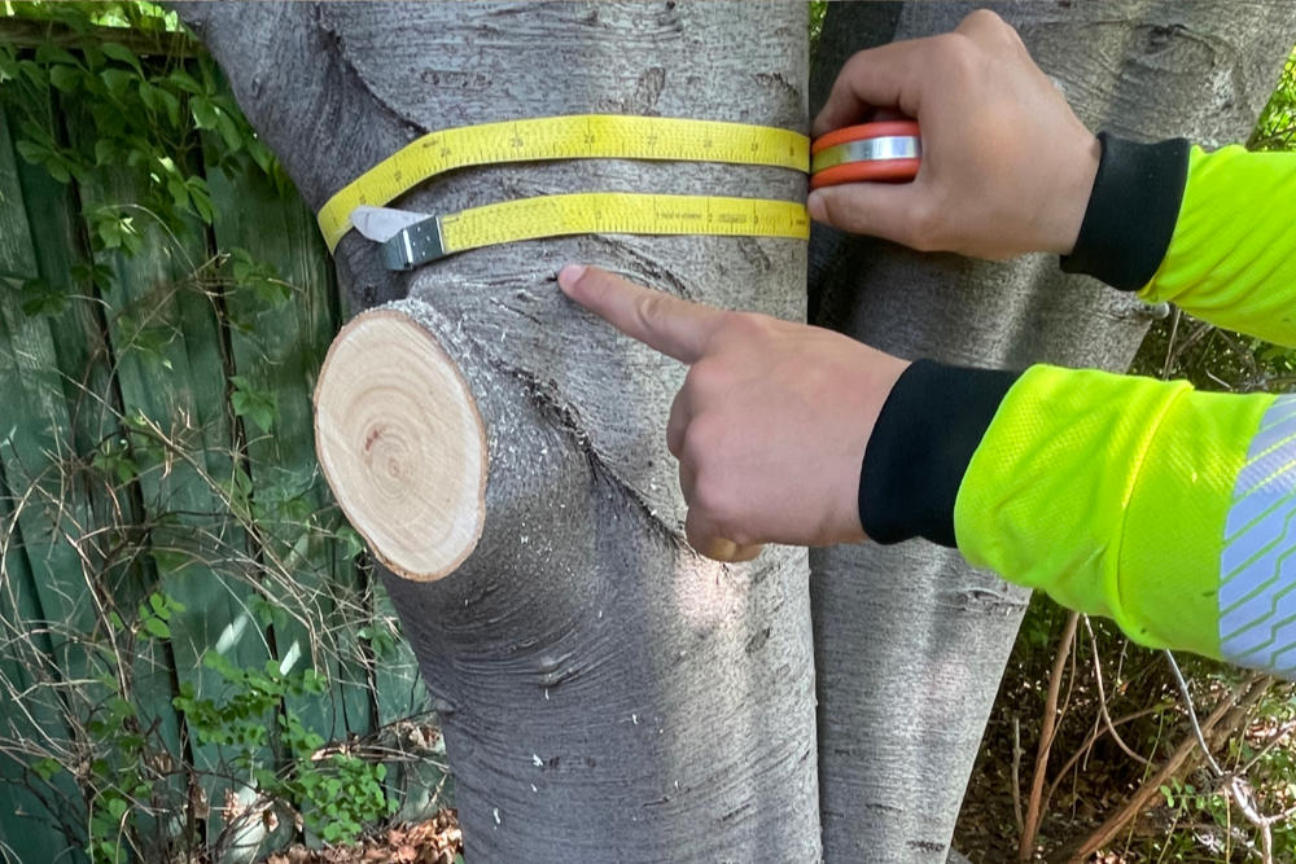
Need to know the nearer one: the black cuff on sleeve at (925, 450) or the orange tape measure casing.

black cuff on sleeve

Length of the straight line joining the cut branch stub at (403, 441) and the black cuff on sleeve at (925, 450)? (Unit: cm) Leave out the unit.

23.4

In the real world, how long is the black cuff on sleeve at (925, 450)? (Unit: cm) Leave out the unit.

7.9

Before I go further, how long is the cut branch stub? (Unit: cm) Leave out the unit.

12.5

